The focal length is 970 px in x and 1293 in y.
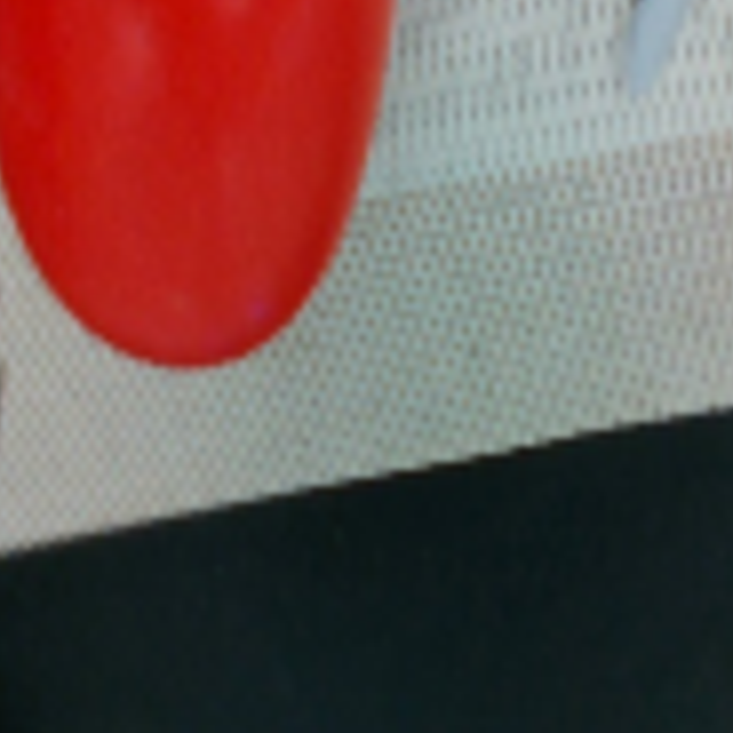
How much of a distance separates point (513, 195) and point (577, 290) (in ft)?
0.058

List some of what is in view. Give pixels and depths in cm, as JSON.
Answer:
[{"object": "round red tomato", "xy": [171, 83], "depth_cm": 9.7}]

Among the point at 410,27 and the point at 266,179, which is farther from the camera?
the point at 410,27

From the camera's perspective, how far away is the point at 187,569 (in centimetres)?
19.5

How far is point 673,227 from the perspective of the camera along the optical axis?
0.156 m

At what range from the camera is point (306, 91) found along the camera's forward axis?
0.331 ft

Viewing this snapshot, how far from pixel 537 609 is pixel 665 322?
55mm

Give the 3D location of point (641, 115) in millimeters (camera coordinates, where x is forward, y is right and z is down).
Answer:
(148, 42, -29)

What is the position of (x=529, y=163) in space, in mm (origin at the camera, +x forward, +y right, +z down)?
(153, 26, -24)

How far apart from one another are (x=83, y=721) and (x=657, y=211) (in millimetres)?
145

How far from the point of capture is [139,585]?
197 millimetres

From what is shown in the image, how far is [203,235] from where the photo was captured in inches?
4.17

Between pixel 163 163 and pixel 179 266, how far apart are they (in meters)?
0.010

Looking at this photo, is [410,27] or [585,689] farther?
[585,689]

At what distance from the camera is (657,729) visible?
0.684ft

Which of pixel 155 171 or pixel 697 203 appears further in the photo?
pixel 697 203

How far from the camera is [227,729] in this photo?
0.214 m

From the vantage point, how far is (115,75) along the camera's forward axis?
0.097 meters
